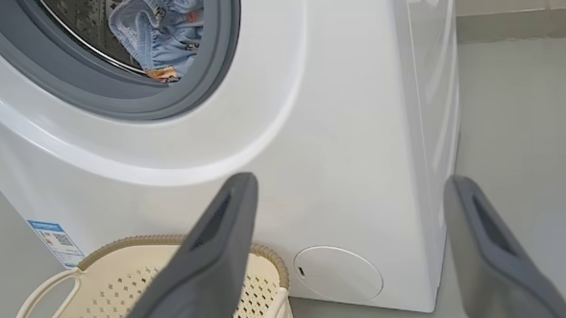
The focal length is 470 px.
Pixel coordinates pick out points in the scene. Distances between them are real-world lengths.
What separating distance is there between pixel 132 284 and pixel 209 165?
0.704ft

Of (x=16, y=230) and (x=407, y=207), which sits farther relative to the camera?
(x=16, y=230)

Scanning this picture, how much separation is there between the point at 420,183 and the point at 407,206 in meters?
0.024

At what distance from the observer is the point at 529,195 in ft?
2.113

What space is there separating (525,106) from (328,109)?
22.77 inches

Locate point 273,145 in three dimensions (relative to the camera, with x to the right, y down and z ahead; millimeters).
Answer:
(-8, -13, 448)

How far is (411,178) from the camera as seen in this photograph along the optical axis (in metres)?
0.415

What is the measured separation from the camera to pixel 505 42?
3.262 ft

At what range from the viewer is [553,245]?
0.570 metres

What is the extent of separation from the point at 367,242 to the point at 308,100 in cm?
17.4

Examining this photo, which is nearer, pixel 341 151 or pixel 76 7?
pixel 341 151

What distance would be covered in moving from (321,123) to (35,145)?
1.186 ft

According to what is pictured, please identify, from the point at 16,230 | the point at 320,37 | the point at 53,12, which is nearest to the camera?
the point at 320,37

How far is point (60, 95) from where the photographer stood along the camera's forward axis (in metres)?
0.535

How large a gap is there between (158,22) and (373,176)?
282 millimetres

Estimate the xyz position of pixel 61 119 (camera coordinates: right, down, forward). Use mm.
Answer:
(-249, -46, 560)

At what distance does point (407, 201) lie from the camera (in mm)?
434

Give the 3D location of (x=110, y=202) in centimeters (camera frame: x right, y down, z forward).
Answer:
(-20.5, 5.1, 60.2)

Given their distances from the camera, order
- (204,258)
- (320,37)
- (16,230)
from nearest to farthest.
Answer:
(204,258)
(320,37)
(16,230)

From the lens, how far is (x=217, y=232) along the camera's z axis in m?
0.084

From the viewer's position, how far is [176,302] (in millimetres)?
70

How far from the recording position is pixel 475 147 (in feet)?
2.482

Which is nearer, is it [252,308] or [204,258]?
[204,258]
